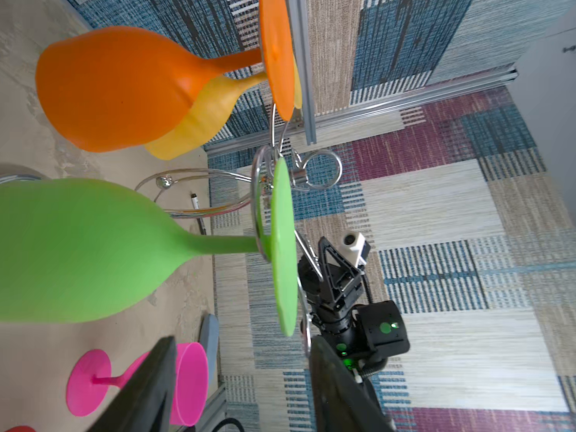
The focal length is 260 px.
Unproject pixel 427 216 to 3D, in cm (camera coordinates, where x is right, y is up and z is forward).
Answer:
(37.8, 0.1, 80.8)

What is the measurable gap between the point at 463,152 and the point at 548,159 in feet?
0.583

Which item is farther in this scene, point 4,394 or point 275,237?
point 4,394

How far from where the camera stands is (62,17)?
1.151ft

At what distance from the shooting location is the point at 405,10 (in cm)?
57.5

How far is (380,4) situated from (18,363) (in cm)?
79.9

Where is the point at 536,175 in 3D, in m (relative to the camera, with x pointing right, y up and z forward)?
(0.624, 0.100, 0.794)

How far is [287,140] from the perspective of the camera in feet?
3.021

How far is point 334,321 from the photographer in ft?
1.386

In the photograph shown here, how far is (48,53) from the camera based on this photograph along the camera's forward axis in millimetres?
149

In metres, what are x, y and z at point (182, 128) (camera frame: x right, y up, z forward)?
(-0.109, 0.084, 0.247)

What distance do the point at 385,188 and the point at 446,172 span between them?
0.162 m

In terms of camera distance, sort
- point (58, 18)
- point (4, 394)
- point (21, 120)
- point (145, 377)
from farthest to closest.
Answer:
point (58, 18) → point (21, 120) → point (4, 394) → point (145, 377)

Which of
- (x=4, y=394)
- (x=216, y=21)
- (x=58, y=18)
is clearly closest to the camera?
(x=4, y=394)

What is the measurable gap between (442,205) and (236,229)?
2.005 feet

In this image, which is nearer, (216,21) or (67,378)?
(67,378)

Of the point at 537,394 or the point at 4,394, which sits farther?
the point at 537,394

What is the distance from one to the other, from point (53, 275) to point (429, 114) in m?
0.984

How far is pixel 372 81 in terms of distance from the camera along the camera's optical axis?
0.778 metres

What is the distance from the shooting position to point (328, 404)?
0.285 ft

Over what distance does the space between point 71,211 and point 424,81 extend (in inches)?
37.26

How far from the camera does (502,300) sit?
2.455ft

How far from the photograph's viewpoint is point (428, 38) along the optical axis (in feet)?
2.176
